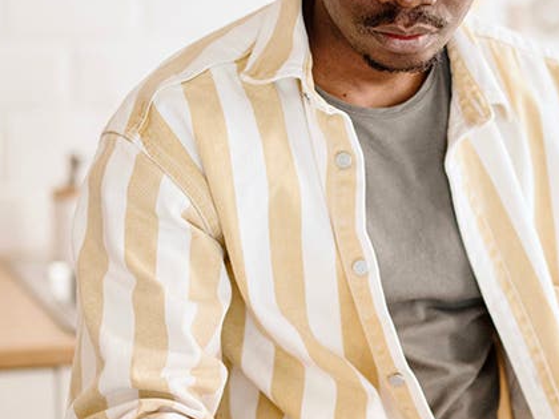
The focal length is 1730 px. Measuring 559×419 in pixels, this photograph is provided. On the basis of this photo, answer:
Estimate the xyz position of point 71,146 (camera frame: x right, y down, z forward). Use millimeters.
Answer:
(-344, -103, 2902)

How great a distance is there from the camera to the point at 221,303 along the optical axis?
1699 millimetres

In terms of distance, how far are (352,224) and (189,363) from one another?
0.23 meters

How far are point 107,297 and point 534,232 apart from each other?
46 centimetres

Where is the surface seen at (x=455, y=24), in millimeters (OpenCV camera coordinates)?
(171, -179, 1666)

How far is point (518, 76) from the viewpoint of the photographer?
1.87 metres

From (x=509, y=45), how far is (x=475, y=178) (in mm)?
178

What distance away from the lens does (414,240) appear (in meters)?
1.78

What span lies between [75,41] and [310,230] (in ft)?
4.07

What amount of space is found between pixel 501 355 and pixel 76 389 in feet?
1.53

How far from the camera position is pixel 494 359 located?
6.13ft

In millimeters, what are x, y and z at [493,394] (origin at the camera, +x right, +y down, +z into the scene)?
(232, 202, 1866)

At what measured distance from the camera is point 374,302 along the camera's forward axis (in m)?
1.72

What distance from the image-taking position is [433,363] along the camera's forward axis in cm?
179

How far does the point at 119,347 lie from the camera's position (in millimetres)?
1623

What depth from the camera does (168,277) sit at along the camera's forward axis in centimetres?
166

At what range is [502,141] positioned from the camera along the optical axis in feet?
5.98
